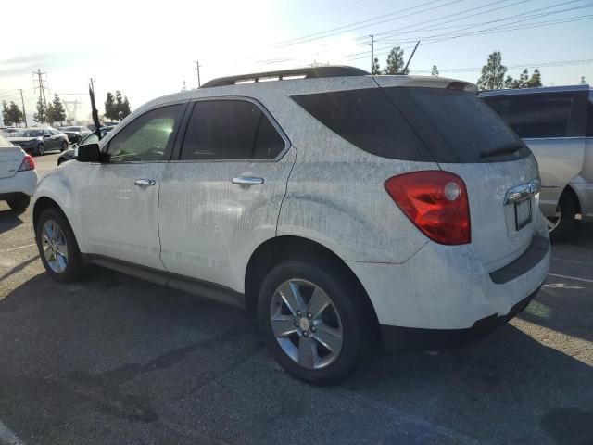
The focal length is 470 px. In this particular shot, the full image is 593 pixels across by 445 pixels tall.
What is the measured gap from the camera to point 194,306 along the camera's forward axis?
4.11 m

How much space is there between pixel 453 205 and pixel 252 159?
127 centimetres

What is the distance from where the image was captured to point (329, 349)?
2.72 meters

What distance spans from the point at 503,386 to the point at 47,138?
30.7 m

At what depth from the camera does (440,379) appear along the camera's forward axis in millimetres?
2873

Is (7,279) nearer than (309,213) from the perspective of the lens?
No

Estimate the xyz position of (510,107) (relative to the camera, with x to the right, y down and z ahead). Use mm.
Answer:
(2720, -1469, 5977)

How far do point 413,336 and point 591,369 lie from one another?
1.37 metres

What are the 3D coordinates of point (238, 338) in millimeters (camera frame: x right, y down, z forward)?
(-429, 861, 3477)

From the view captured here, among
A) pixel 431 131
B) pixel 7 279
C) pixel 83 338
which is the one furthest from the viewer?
pixel 7 279

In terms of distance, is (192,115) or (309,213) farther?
(192,115)

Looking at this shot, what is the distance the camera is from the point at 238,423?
8.19 ft

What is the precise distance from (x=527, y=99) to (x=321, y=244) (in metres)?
4.58

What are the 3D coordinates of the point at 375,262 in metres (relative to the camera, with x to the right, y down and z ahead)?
(0.40, 0.20, 2.38)

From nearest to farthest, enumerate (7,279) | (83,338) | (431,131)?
(431,131)
(83,338)
(7,279)

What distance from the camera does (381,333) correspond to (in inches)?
101

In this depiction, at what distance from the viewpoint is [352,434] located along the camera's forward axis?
238 cm

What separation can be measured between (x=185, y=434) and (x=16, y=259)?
171 inches

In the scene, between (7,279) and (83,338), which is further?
(7,279)

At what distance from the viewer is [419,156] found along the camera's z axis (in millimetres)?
2346

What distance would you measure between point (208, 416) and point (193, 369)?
1.79 feet

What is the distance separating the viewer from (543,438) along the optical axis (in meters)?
2.31

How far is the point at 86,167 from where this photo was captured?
4188 millimetres
